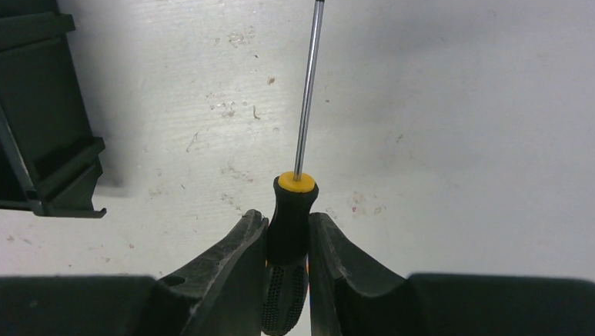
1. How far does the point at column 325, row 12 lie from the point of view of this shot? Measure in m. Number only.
0.214
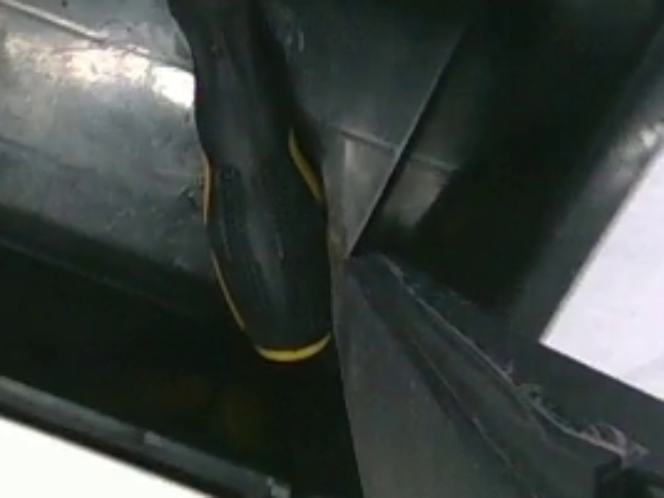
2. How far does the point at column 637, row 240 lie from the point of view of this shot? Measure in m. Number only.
0.259
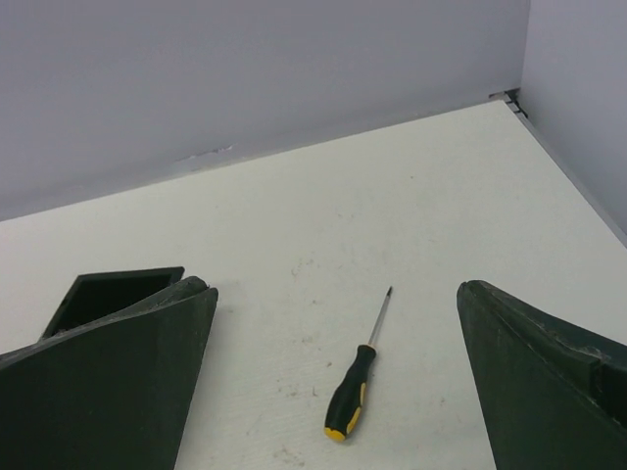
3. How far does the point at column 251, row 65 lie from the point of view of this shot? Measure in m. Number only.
0.596
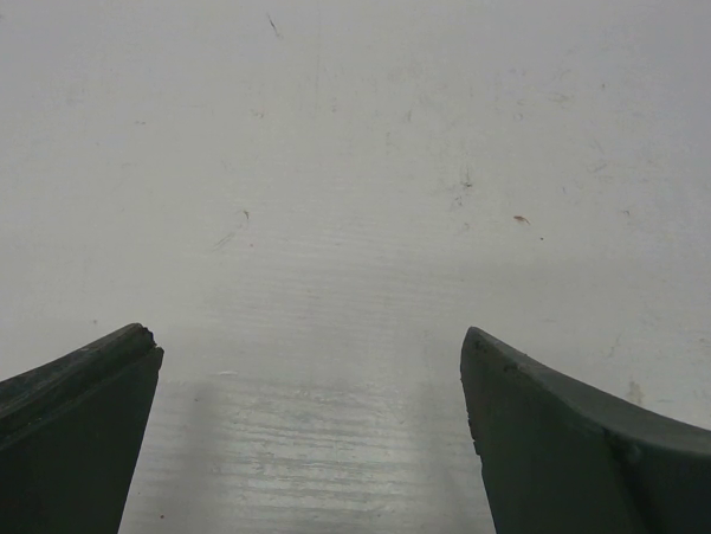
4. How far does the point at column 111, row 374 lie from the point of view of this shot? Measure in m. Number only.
0.110
